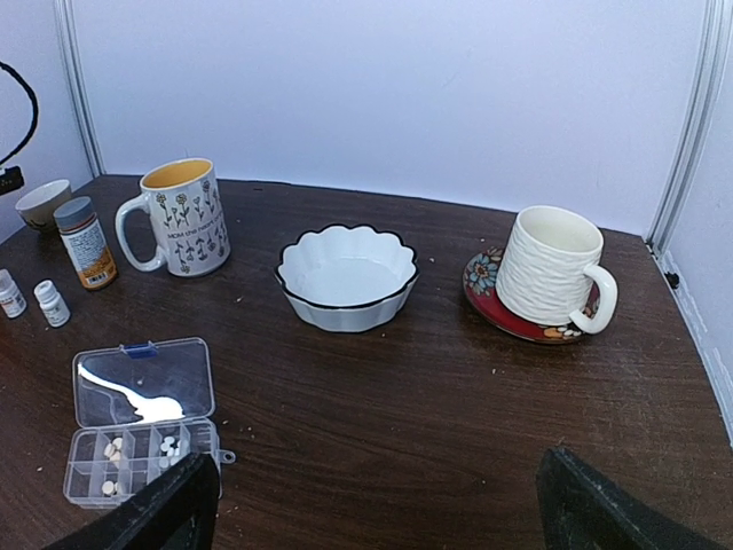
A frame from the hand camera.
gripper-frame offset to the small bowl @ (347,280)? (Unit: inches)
left 1.1 in, down 3.4 in, forward 12.2 in
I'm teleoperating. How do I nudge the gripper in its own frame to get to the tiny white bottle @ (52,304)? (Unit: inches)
left 14.3 in, down 3.2 in, forward 9.0 in
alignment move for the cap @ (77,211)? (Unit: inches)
left 13.2 in, up 0.4 in
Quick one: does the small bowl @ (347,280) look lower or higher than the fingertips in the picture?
higher
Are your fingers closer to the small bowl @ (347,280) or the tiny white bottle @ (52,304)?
the small bowl
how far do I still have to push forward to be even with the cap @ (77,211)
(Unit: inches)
11.1 in
